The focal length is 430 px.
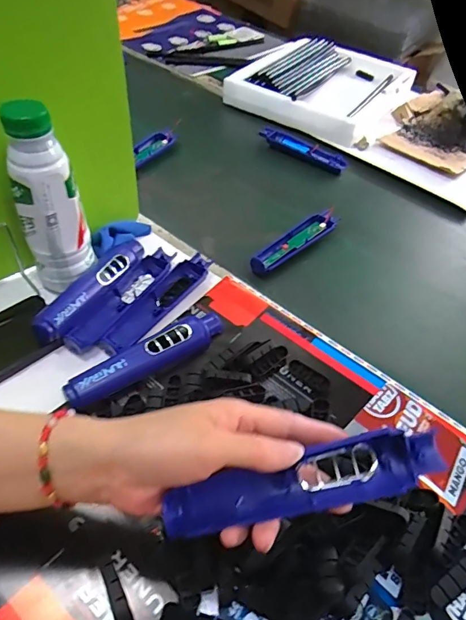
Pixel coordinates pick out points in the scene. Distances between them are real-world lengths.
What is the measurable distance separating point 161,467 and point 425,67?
2.643 metres

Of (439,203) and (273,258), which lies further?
(439,203)

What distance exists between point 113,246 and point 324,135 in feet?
1.677

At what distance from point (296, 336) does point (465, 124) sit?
0.711 m

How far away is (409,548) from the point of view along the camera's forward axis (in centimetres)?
32.1

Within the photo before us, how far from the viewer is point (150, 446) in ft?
0.792

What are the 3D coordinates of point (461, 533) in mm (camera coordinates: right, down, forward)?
(188, 184, 352)

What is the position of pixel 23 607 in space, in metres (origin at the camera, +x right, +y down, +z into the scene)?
(-0.146, 0.208, 0.299)

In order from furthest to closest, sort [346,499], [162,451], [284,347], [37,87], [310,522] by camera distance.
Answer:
[284,347] → [37,87] → [310,522] → [346,499] → [162,451]

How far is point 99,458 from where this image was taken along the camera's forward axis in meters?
0.247

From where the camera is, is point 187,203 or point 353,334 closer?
point 353,334

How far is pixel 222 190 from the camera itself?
2.290ft

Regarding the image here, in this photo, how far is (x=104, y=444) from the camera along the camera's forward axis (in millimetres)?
246

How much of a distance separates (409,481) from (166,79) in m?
0.955

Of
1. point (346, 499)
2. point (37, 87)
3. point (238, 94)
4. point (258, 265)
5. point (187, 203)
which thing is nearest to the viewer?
point (346, 499)

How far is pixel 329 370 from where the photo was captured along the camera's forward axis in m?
0.453

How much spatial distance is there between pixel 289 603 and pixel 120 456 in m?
0.165

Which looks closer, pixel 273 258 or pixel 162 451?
pixel 162 451

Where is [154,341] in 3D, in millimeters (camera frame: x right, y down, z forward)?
(-80, 32, 440)

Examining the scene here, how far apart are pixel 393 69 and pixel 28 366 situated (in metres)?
1.039

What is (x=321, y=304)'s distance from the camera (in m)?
0.585

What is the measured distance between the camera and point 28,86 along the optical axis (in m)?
0.379

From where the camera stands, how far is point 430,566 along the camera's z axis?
0.331 meters
